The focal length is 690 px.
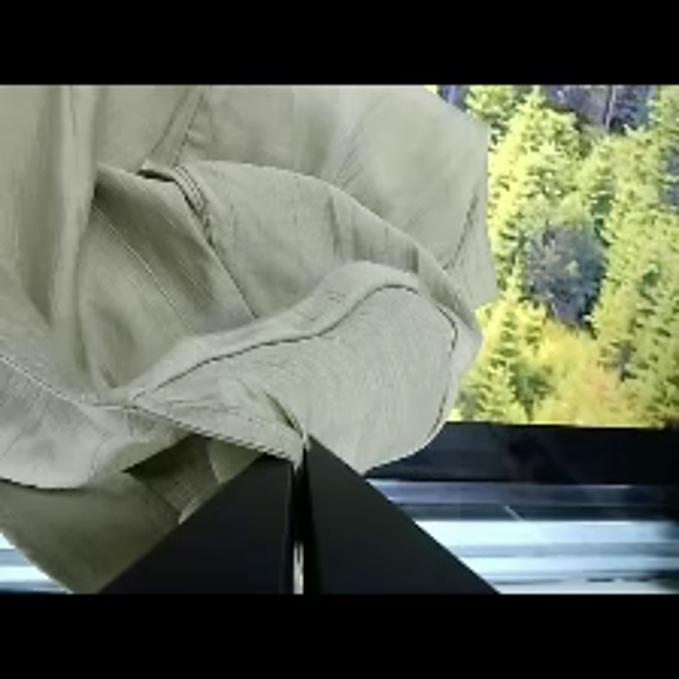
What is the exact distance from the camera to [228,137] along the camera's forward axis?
33.5cm

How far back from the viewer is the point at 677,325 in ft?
1.36

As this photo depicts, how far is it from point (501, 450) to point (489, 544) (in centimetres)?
5.9

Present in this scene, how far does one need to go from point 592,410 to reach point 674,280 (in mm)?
89

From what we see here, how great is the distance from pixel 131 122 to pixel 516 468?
11.25 inches

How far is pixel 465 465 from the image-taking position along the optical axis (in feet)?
1.34

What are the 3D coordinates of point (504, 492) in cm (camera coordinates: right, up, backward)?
(12.6, -7.0, -41.7)

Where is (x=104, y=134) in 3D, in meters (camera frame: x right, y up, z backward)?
(-0.086, 0.110, -0.317)

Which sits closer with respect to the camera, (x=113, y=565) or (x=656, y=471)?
(x=113, y=565)

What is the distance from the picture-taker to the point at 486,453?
1.345ft

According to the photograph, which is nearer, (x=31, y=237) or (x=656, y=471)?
(x=31, y=237)

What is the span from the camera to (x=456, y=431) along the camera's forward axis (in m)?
0.40

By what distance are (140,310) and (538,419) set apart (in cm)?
23.9

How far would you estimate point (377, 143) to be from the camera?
1.143ft

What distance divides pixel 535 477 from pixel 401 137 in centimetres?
21.4

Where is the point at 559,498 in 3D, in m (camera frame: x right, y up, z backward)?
(0.162, -0.074, -0.425)

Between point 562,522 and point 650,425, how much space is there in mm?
80

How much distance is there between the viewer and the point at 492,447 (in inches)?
16.14

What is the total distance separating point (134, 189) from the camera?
317 millimetres

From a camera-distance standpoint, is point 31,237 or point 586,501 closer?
point 31,237

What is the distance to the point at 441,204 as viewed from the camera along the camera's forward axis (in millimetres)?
359
